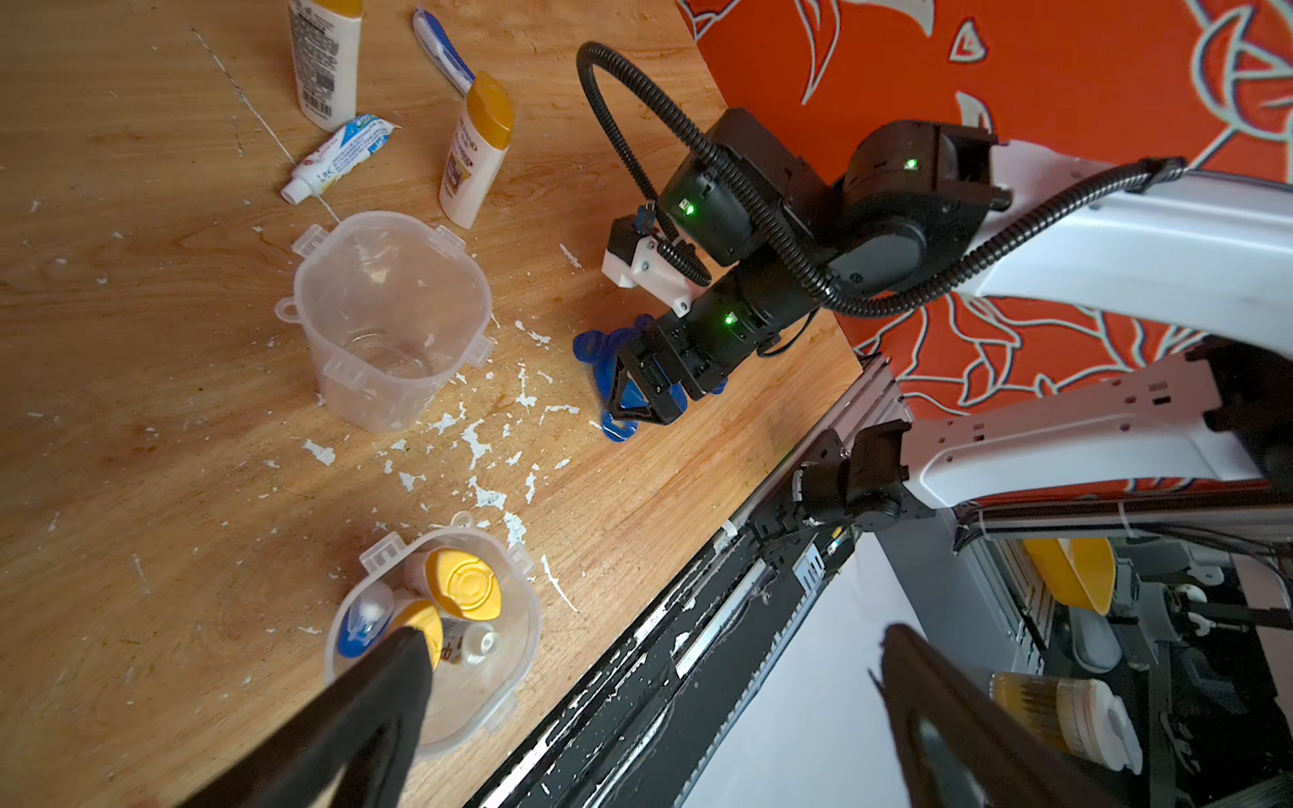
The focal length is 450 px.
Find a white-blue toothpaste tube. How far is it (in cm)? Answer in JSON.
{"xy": [357, 141], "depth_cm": 33.8}
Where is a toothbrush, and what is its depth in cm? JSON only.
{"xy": [433, 40], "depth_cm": 40.2}
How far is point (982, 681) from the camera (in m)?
0.652
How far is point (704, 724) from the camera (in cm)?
39.3
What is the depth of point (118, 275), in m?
0.261
